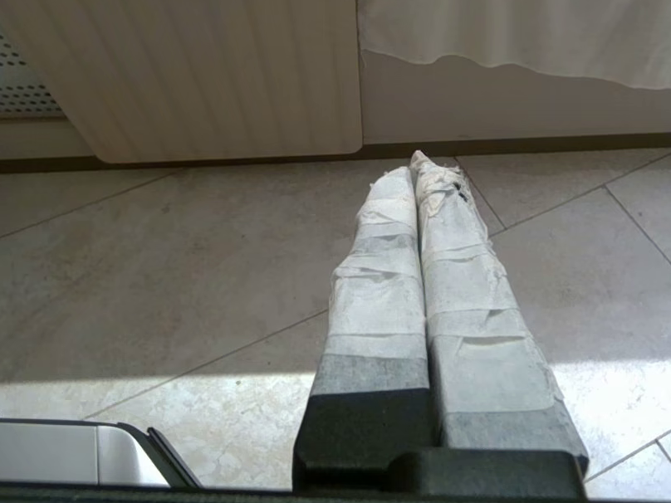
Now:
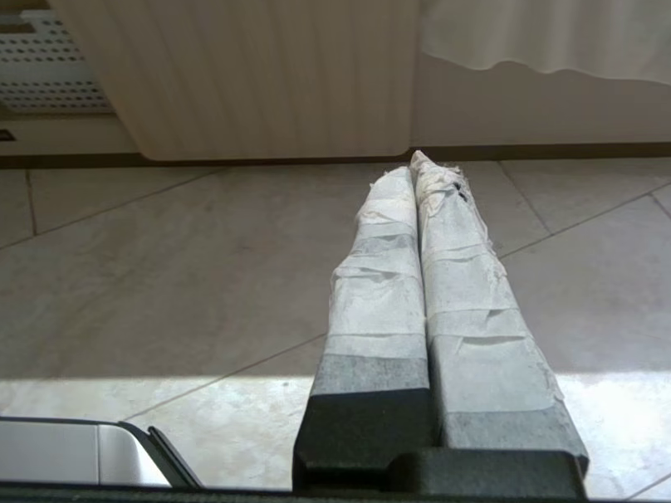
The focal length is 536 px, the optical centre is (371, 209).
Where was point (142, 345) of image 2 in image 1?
[96, 347]
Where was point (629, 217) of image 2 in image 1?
[582, 209]
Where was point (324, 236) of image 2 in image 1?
[280, 234]
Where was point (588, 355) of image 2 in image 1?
[539, 347]
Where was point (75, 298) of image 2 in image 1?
[30, 302]
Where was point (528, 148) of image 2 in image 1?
[483, 143]
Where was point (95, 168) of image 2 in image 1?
[52, 172]
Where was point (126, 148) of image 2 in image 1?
[82, 152]
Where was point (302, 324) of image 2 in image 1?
[256, 323]
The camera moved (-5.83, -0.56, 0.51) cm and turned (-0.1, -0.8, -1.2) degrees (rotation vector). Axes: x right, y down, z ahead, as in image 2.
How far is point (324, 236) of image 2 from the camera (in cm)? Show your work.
Same point in image 1: (280, 234)
Lens distortion: small
Corrected for the turn = (280, 234) rotated by (0.1, 0.8, 1.2) degrees = (287, 231)
Shift in x = 287 - 324 = -37 px
Pixels from centre = 287 - 371 = -84 px
Depth = (focal length * move right - pixels from centre * move ahead) / shift = (536 * (-5.83) - (-84) * 0.51) / (-37) = (-3124.88 - (-42.84)) / (-37) = -3082.04 / (-37) = 83.3 cm
